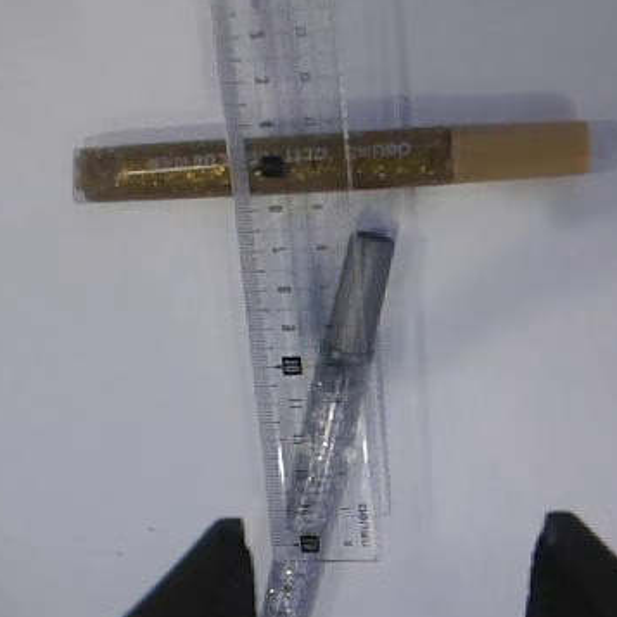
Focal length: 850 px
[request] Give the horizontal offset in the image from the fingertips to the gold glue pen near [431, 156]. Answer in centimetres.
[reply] Looks like 1.3 cm right.
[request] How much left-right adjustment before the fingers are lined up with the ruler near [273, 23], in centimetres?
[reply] That's 2.4 cm left.
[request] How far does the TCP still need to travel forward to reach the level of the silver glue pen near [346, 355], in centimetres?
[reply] Roughly 10.1 cm.
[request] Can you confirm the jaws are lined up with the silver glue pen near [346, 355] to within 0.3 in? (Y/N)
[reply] N
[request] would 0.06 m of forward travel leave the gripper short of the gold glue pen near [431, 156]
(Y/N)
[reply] Y
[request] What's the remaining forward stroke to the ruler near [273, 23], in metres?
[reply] 0.116 m forward.
